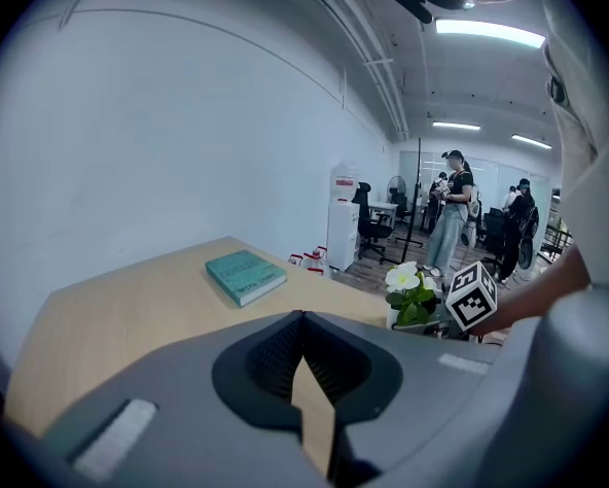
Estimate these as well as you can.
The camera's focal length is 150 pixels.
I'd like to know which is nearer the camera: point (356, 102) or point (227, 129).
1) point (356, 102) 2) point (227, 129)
2) point (227, 129)
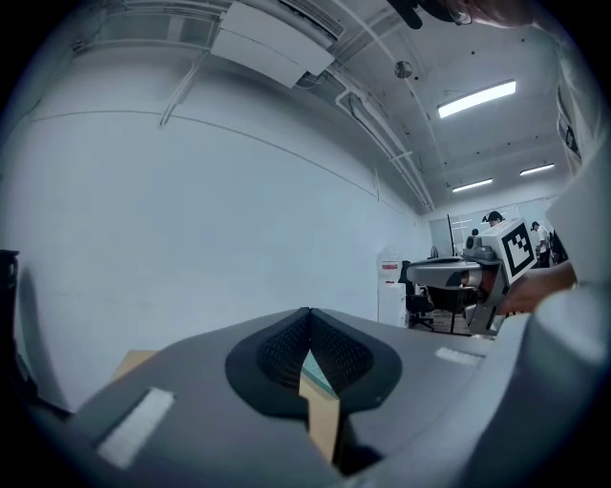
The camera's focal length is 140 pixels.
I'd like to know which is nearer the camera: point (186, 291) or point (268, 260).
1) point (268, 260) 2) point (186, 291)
2) point (186, 291)
